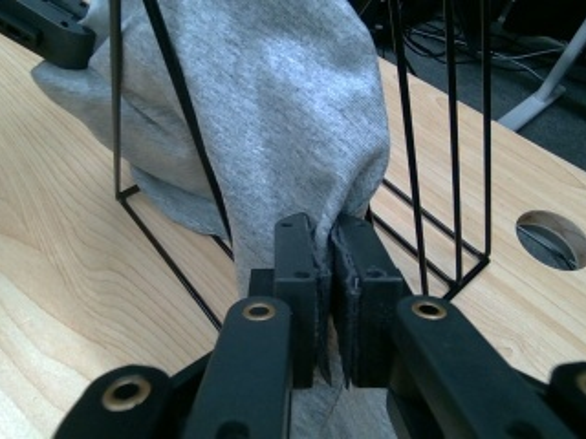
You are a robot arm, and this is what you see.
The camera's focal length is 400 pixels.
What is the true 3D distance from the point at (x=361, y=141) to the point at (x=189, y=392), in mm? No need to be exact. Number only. 83
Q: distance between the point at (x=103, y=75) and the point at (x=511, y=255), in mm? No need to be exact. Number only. 260
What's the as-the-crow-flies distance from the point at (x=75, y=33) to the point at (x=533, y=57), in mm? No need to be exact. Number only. 1863
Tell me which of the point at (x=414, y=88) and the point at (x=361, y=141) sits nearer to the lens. point at (x=361, y=141)
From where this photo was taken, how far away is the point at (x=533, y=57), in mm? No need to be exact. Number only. 1596
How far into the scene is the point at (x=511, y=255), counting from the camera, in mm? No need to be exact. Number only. 262
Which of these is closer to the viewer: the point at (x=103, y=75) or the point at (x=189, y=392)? point at (x=189, y=392)
